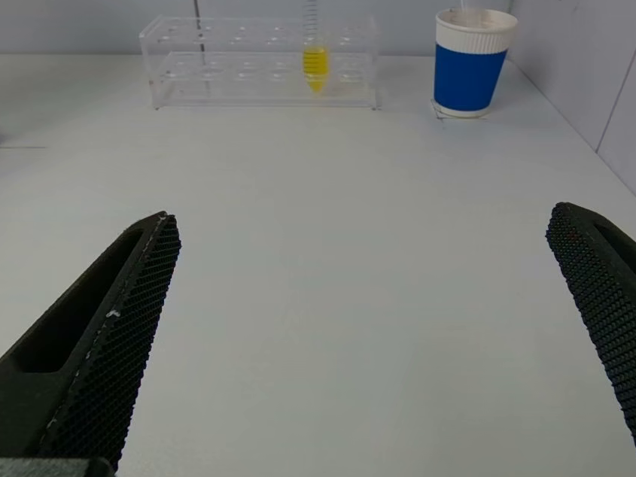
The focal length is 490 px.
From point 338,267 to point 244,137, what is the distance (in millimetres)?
203

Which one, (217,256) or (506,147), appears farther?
(506,147)

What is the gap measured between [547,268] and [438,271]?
0.240 ft

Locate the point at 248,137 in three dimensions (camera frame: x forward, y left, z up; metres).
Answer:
(0.467, 0.065, 0.096)

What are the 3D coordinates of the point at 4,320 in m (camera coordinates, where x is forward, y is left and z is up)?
(0.284, 0.181, -0.047)

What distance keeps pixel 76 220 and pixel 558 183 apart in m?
0.381

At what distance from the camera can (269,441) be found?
8.86 inches

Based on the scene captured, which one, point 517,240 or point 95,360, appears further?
point 517,240

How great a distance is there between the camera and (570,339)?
271 millimetres

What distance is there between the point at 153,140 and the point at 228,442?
12.73 inches

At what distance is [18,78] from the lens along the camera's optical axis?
1.948ft

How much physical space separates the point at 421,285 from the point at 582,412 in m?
0.111

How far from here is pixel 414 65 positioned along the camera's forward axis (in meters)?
0.630

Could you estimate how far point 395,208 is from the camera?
375mm

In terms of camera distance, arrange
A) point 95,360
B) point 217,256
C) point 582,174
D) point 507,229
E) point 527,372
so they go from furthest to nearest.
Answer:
point 582,174 > point 507,229 > point 217,256 > point 527,372 > point 95,360

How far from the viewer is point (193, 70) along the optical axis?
1.712 feet

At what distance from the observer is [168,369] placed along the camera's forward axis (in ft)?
0.843

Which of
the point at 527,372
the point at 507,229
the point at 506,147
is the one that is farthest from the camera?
the point at 506,147

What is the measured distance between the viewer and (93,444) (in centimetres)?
7.9

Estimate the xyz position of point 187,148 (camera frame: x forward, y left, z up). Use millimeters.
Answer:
(450, 119, 82)

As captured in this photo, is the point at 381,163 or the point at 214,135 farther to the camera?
the point at 214,135

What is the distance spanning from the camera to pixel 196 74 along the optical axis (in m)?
0.520
